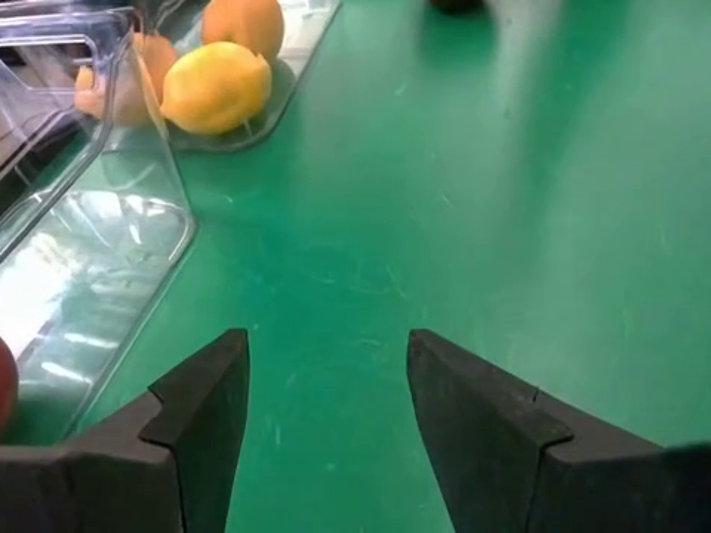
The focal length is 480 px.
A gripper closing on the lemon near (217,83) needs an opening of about 0.07 metres.
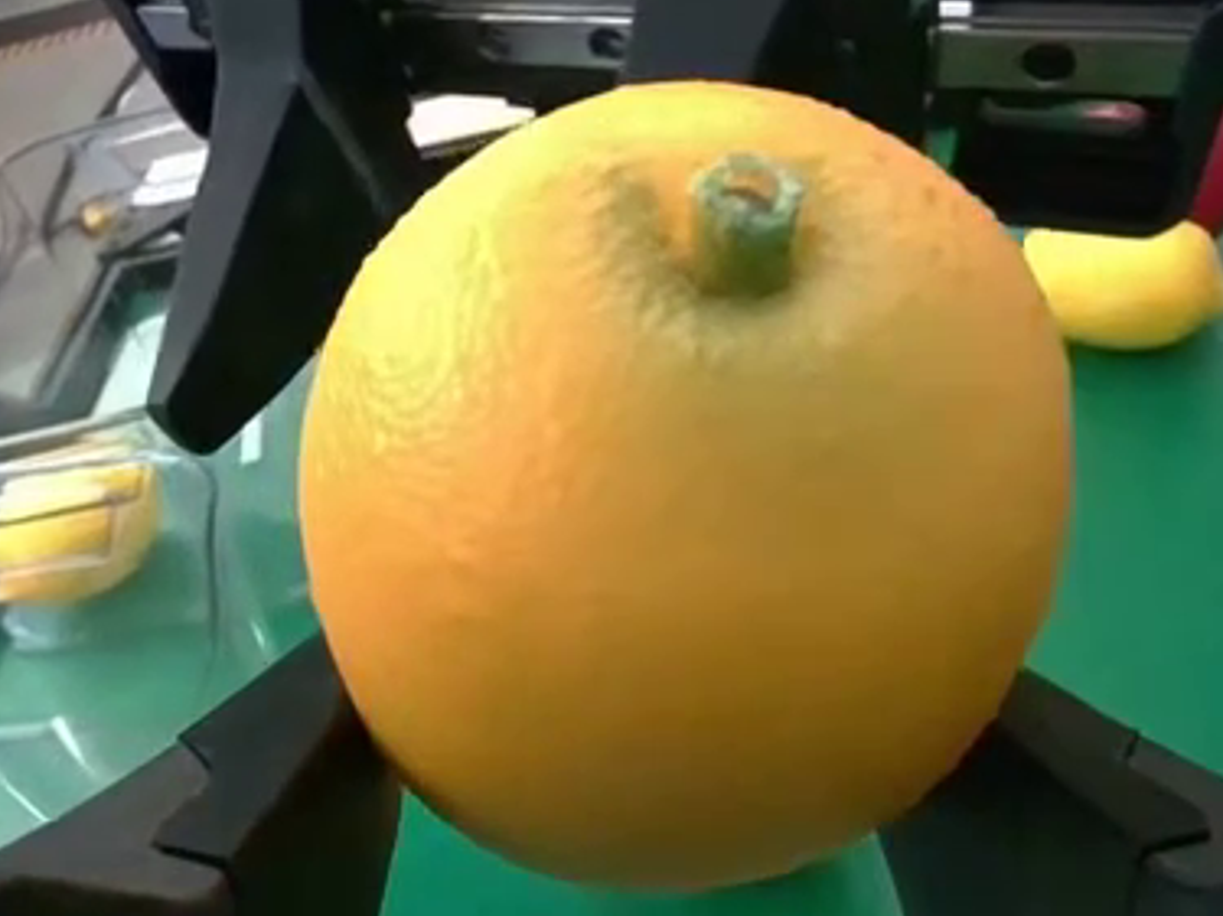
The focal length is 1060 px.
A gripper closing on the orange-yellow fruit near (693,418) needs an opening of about 0.05 metres.
